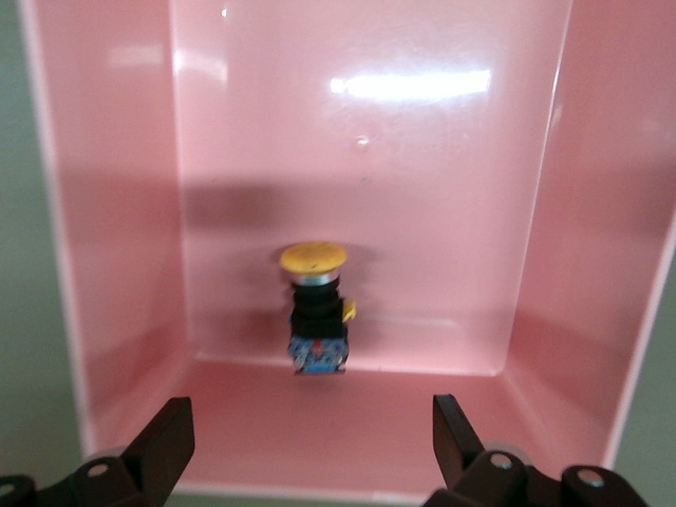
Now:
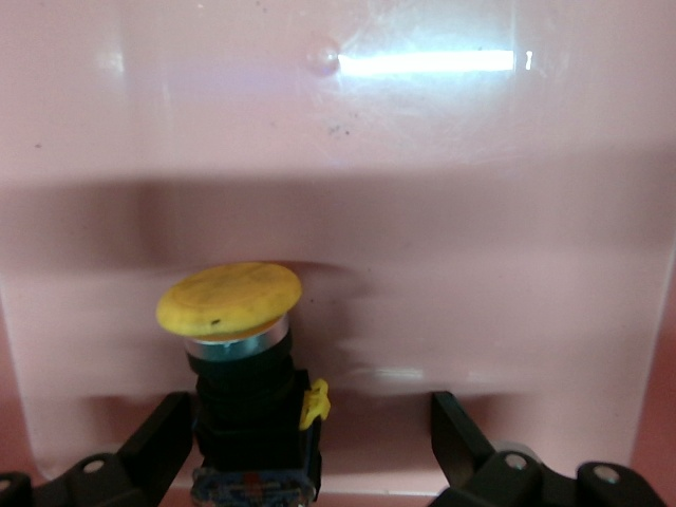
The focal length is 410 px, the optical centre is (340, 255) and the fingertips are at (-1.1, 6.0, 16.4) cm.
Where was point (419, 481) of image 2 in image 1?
[397, 363]
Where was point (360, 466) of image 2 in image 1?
[366, 352]
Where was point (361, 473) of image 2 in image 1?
[366, 357]
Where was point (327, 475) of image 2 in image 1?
[350, 354]
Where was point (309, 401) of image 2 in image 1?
[346, 309]
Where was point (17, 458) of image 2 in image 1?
[182, 340]
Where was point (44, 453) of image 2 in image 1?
[195, 339]
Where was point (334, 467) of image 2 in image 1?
[353, 351]
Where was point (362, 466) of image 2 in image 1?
[367, 352]
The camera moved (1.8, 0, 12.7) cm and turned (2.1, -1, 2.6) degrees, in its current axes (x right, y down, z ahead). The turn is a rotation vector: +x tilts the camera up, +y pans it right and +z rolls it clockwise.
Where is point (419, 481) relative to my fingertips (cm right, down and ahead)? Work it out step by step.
In image 1: (397, 363)
Lens distortion: small
With the camera's turn undone = (397, 363) rotated by (-2.1, 1, -2.6) degrees = (410, 377)
Disparity in y = 377 − 481 = -104 px
Pixels from centre = 377 − 255 = 122 px
Depth = (focal length × move down − pixels from centre × move ahead) / disparity = (410 × 0 − 122 × 12.7) / (-104) = (0 − 1549.4) / (-104) = -1549.4 / (-104) = 14.9 cm
Right of the camera = (x − centre x) × depth / focal length = (419 − 340) × 14.9 / 410 = 2.9 cm
Down from the camera = (y − centre y) × depth / focal length = (481 − 255) × 14.9 / 410 = 8.2 cm
From the fingertips = (right, down, depth) − fingertips = (2.9, 8.2, 14.9) − (-1.1, 6.0, 16.4) = (4.0, 2.2, -1.5) cm
Between the fingers? no
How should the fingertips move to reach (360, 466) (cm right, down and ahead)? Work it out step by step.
In image 1: (366, 352)
Lens distortion: small
With the camera's turn undone = (366, 352) rotated by (-2.1, 1, -2.6) degrees = (378, 367)
Disparity in y = 367 − 466 = -99 px
Pixels from centre = 367 − 255 = 112 px
Depth = (focal length × move down − pixels from centre × move ahead) / disparity = (410 × 0 − 112 × 12.7) / (-99) = (0 − 1422.4) / (-99) = -1422.4 / (-99) = 14.4 cm
Right of the camera = (x − centre x) × depth / focal length = (360 − 340) × 14.4 / 410 = 0.7 cm
Down from the camera = (y − centre y) × depth / focal length = (466 − 255) × 14.4 / 410 = 7.4 cm
From the fingertips = (right, down, depth) − fingertips = (0.7, 7.4, 14.4) − (-1.1, 6.0, 16.4) = (1.8, 1.4, -2.0) cm
Between the fingers? maybe
